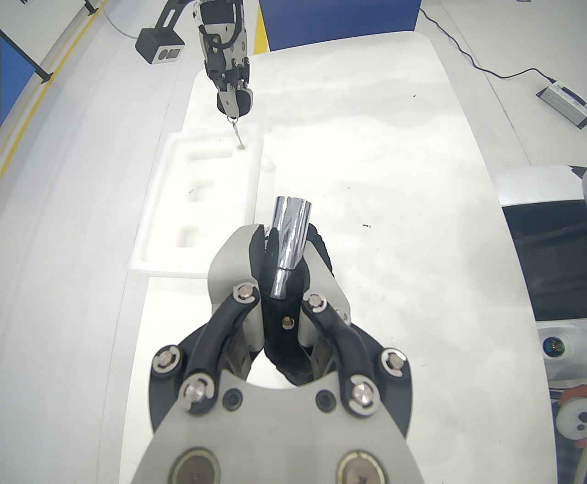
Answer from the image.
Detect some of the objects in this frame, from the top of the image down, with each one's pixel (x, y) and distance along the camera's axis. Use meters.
1. blue panel: [288, 23]; 0.549 m
2. white foam tray: [203, 188]; 0.408 m

